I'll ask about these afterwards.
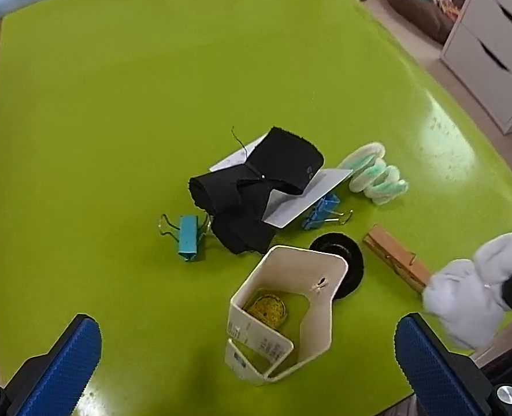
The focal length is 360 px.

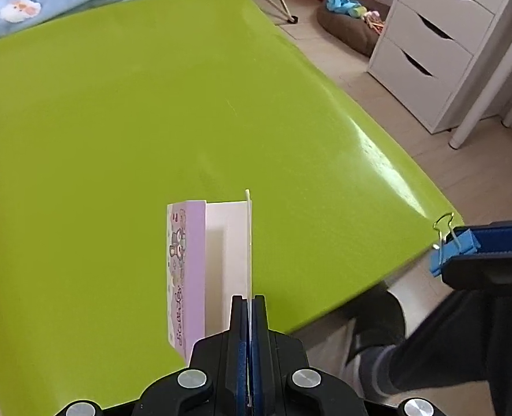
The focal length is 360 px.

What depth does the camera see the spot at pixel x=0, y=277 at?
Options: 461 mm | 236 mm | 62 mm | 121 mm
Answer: 236 mm
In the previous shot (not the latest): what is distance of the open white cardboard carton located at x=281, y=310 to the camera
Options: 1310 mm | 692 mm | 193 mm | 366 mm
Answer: 193 mm
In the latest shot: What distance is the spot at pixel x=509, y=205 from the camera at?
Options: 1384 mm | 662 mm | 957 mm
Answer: 957 mm
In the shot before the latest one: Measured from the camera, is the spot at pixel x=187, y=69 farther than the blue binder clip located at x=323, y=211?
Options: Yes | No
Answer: Yes
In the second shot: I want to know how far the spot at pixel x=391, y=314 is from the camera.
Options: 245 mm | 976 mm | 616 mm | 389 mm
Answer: 616 mm
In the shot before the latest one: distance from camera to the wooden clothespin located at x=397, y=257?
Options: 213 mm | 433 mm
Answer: 213 mm
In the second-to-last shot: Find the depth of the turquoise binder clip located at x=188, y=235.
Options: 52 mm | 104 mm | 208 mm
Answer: 208 mm
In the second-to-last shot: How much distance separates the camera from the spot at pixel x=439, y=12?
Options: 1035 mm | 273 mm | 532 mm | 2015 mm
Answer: 1035 mm
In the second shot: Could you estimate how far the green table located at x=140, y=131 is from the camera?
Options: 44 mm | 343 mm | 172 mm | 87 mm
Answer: 343 mm
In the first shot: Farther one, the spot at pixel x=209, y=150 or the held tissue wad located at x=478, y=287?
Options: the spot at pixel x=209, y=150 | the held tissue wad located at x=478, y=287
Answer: the spot at pixel x=209, y=150
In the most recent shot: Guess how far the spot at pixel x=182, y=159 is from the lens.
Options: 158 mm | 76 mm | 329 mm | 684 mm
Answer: 329 mm
